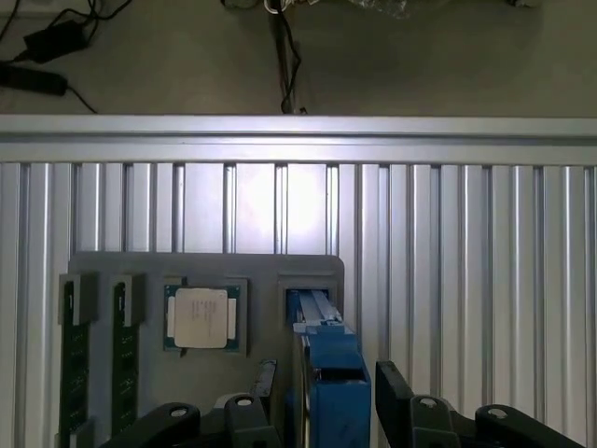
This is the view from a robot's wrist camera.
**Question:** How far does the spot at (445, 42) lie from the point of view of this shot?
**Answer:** approximately 112.7 centimeters

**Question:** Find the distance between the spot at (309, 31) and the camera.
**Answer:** approximately 112.5 centimeters

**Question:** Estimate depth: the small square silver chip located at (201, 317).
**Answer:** approximately 25.6 centimeters

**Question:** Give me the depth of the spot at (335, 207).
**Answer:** approximately 28.2 centimeters

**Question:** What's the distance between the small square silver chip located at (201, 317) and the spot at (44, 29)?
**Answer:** approximately 131.1 centimeters

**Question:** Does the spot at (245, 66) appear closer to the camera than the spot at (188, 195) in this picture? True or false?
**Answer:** false

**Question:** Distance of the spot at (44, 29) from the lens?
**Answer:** approximately 112.2 centimeters

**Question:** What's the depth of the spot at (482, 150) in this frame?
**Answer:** approximately 28.3 centimeters

